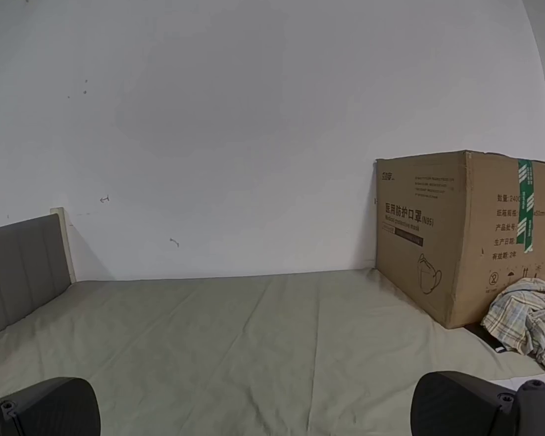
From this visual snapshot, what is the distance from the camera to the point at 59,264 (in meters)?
1.06

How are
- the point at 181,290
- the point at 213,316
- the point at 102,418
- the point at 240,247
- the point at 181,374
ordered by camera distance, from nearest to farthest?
the point at 102,418, the point at 181,374, the point at 213,316, the point at 181,290, the point at 240,247

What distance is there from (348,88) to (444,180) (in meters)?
0.65

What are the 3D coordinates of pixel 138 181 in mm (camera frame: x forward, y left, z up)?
(1161, 594, 171)

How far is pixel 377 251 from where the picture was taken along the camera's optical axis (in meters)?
1.22

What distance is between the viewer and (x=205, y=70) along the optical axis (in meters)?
1.10

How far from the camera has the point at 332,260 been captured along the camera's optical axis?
124.3 centimetres

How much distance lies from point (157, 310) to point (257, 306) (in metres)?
0.34

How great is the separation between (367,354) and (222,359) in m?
0.35

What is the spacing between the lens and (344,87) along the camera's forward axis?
113.2cm

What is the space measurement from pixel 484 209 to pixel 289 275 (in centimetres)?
80.4

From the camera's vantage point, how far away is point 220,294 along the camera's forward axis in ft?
3.32

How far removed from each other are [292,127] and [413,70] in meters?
0.66

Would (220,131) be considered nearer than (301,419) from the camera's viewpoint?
No

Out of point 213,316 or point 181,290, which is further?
point 181,290

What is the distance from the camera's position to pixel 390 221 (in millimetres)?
1083

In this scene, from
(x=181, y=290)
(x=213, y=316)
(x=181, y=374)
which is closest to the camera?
(x=181, y=374)

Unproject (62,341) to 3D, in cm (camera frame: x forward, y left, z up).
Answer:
(62.5, 62.3, -35.9)

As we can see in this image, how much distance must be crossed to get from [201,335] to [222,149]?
75.7 cm

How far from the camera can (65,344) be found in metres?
0.61

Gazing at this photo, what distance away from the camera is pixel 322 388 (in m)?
0.49

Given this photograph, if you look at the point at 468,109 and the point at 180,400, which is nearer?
the point at 180,400

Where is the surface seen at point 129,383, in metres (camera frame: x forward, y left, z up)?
(0.492, 0.313, -0.361)
